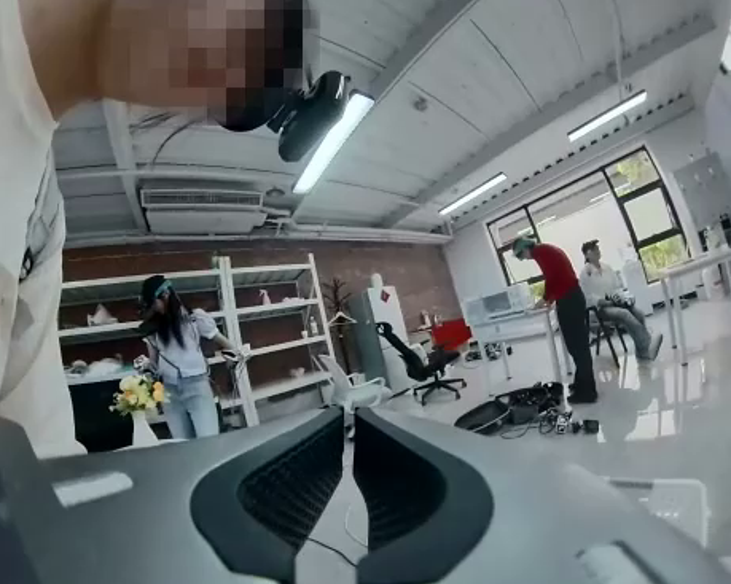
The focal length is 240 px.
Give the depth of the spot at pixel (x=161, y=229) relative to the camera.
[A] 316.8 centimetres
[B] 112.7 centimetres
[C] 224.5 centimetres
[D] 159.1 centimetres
[C] 224.5 centimetres
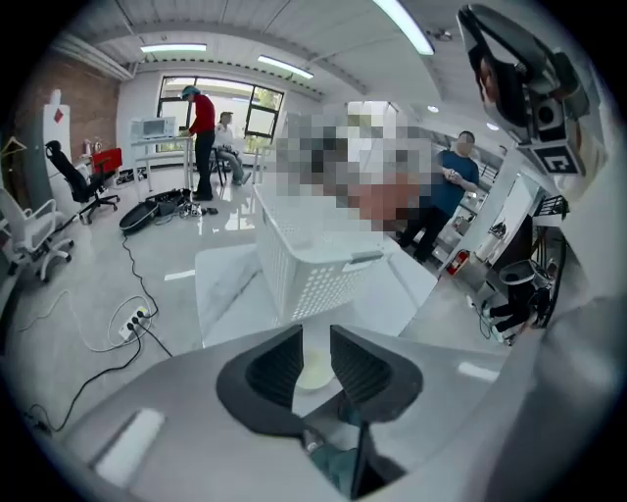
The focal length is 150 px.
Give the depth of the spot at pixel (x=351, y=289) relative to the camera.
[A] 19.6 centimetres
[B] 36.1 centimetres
[B] 36.1 centimetres
